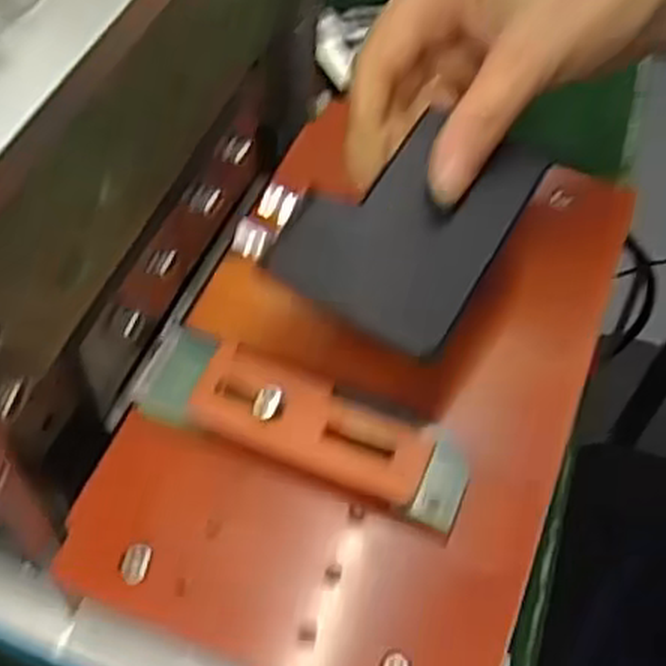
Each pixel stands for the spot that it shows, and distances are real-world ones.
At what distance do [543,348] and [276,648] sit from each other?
14.3cm

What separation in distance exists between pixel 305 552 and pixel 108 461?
6.9cm

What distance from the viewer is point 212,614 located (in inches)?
10.86

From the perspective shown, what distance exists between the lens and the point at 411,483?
0.935 ft

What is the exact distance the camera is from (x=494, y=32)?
300 mm

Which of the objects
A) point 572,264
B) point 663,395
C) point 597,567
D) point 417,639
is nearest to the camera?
point 417,639

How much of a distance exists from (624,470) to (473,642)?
316 mm

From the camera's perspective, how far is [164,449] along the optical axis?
11.63 inches

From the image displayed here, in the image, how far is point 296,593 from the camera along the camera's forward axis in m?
0.280

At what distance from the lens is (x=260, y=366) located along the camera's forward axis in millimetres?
304

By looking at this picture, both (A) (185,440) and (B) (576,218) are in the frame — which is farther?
(B) (576,218)

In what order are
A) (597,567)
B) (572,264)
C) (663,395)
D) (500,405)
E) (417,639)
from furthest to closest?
(663,395)
(597,567)
(572,264)
(500,405)
(417,639)

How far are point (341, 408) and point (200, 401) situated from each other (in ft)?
0.151

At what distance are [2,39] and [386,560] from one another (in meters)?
0.183

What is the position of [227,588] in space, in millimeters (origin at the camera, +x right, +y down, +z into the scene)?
(-33, 79, 280)

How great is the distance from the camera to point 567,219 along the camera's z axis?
1.202 ft

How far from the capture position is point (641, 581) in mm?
522

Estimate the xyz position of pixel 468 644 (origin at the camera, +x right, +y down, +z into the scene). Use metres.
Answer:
(0.041, 0.094, 0.274)

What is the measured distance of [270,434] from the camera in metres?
0.293

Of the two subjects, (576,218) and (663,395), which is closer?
(576,218)

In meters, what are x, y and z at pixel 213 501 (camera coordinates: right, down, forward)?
(-0.038, 0.054, 0.291)

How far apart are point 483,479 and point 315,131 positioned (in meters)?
0.161

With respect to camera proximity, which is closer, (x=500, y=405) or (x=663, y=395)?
(x=500, y=405)
